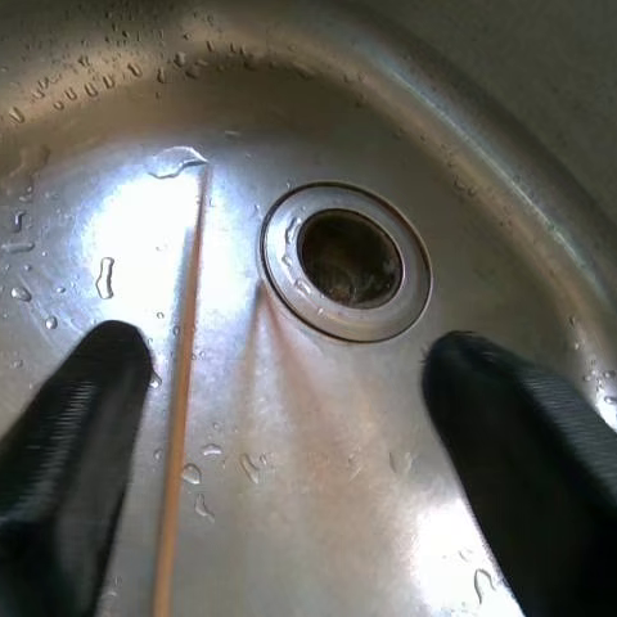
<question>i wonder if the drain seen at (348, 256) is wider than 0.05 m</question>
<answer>Yep.</answer>
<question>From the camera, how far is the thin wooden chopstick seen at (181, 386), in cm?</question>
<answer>Looks like 24.2 cm.</answer>
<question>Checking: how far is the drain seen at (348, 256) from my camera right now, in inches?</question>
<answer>That's 11.7 in.</answer>
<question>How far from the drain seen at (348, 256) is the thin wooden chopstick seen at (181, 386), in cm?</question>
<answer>Close to 12.2 cm.</answer>
